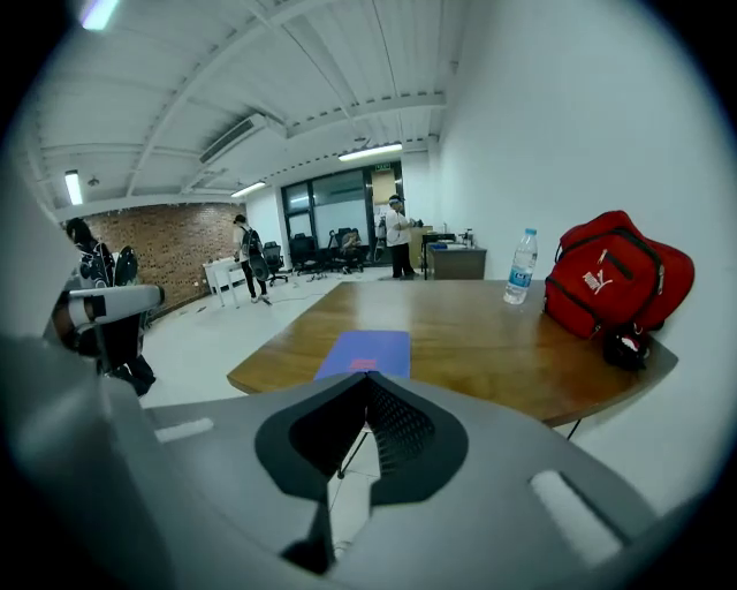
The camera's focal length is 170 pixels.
Q: Could you estimate how far the spot at pixel column 278, row 251 is from the camera?
A: ~12.6 ft
Q: So which is further, the spot at pixel column 253, row 296 or the spot at pixel column 235, row 211?
A: the spot at pixel column 235, row 211
Q: Which is nearer to us in this shot, the spot at pixel column 399, row 235 or the spot at pixel column 370, row 236?
A: the spot at pixel column 399, row 235
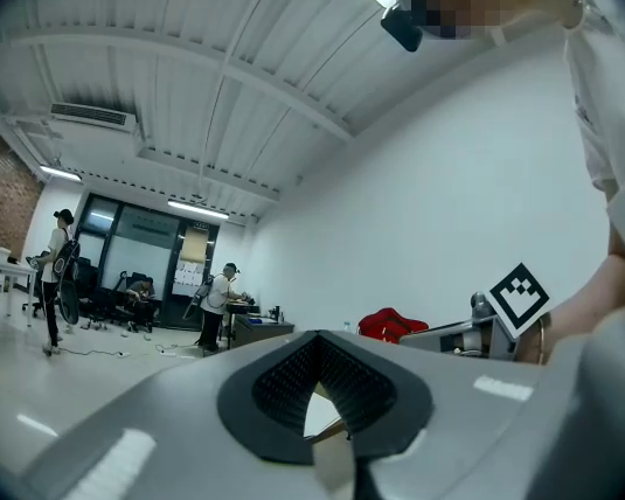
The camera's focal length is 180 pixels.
Q: Could you estimate how far the spot at pixel column 312, row 206 is from the camera?
A: ~6.8 ft
Q: So which is further, the spot at pixel column 330, row 237 or the spot at pixel column 275, row 303?
A: the spot at pixel column 275, row 303
Q: Which is nearer to us in this shot, the spot at pixel column 380, row 118 or the spot at pixel column 188, row 229?
A: the spot at pixel column 380, row 118
